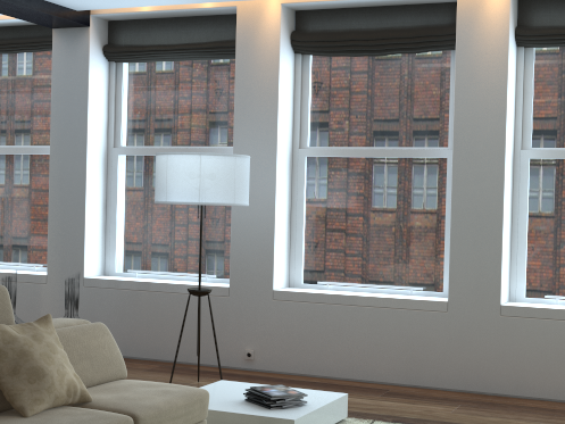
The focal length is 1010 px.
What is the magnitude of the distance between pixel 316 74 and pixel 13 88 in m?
3.12

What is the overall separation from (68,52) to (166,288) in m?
2.30

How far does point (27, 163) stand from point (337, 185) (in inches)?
123

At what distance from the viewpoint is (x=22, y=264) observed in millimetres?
9525

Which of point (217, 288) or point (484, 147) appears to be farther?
point (217, 288)

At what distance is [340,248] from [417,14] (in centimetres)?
199

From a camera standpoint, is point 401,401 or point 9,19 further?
point 9,19

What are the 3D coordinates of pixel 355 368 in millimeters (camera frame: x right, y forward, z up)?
(572, 7923, -1234)

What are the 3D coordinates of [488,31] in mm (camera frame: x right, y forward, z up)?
(1530, 7522, 1344)

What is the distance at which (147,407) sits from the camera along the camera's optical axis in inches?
193

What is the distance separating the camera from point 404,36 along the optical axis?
7988 millimetres

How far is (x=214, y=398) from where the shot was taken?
6.13 metres

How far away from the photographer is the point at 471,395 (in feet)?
24.6

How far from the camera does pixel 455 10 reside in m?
7.91

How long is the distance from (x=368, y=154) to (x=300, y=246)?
0.97m

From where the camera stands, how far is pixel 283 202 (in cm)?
835

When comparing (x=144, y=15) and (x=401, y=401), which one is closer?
(x=401, y=401)

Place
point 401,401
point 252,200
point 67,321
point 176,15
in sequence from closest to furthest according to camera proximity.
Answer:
point 67,321 < point 401,401 < point 252,200 < point 176,15

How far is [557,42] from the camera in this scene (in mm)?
7580

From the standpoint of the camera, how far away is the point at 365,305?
25.9 feet

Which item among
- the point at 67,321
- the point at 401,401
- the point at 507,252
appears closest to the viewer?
the point at 67,321

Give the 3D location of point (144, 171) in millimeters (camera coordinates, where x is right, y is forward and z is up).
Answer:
(-1237, 9056, 368)

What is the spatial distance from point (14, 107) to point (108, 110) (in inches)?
43.3
